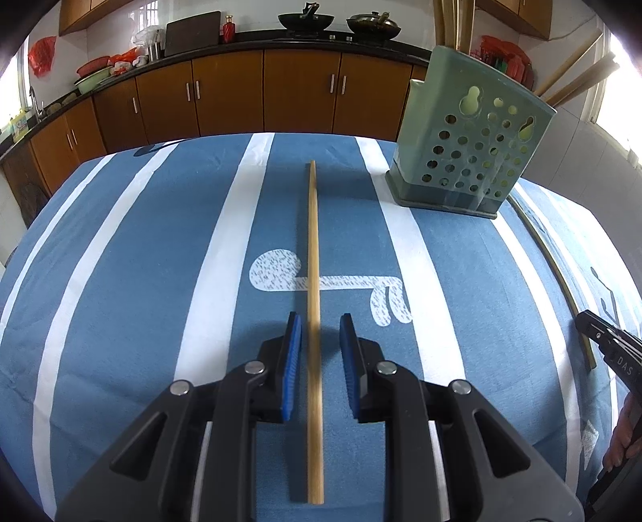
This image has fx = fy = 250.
Q: Which would the camera see as farther away: the blue cloth seen at x=141, y=249 or point x=280, y=393? Use a full sentence.
A: Between the blue cloth seen at x=141, y=249 and point x=280, y=393, the object deeper in the scene is the blue cloth seen at x=141, y=249.
Q: Quick one: the green perforated holder seen at x=470, y=149 nearer the lens than point x=482, y=423? Write 1 for yes and 0 for no.
A: 0
Q: Let me know whether point x=406, y=351 is farther from the camera than 200 millimetres. Write 1 for yes and 0 for no.
A: 0
Q: Depth ordering question: point x=358, y=72 in front of point x=310, y=206 relative to the camera? Write 1 for yes and 0 for no.
A: 0
Q: Point x=315, y=392 — depth in mm? Use a full sentence.
A: From the lens, point x=315, y=392 is about 107 millimetres away.
Q: Point x=430, y=366 closer than 160 millimetres to the lens? Write 1 for yes and 0 for no.
A: 1
Q: I'd like to know the distance between the green perforated holder seen at x=470, y=149 and the blue cloth seen at x=141, y=249. Answer in mm. Reply in plain English.
A: Straight-line distance, the green perforated holder seen at x=470, y=149 to the blue cloth seen at x=141, y=249: 276 millimetres.
